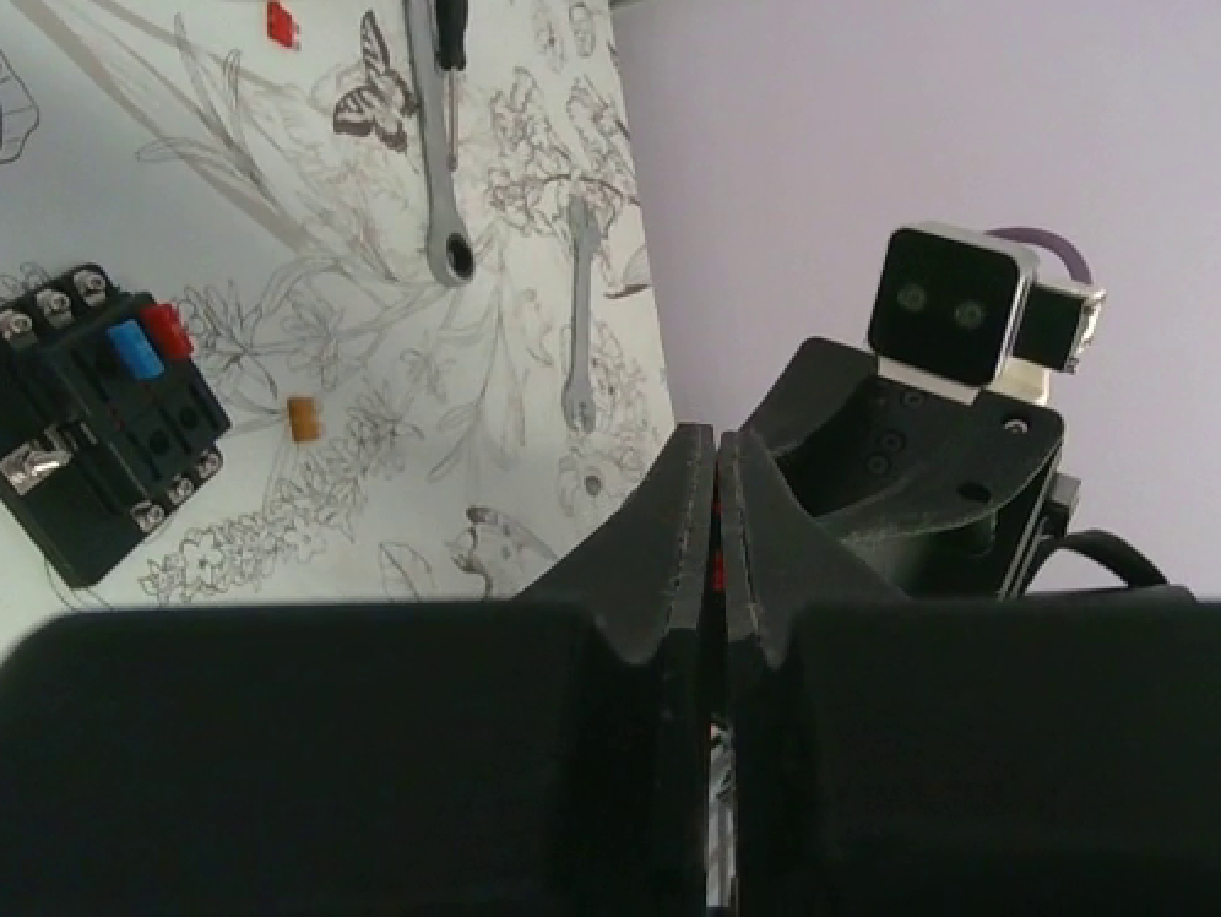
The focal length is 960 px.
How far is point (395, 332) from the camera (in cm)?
47.6
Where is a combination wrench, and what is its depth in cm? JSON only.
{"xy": [579, 317], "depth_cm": 68.1}
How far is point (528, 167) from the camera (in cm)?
65.5
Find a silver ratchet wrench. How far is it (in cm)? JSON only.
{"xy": [427, 84], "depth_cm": 54.8}
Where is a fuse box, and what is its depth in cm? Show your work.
Location: (79, 415)
Opposite edges: (9, 303), (170, 513)
Size in pixels = √((170 - 9)² + (513 - 303)²) = 265 px
Physical size ≈ 8.3 cm
Depth = focal length · physical size / size in pixels = 960 · 8.3 / 265 = 30.1 cm
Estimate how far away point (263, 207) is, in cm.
40.8
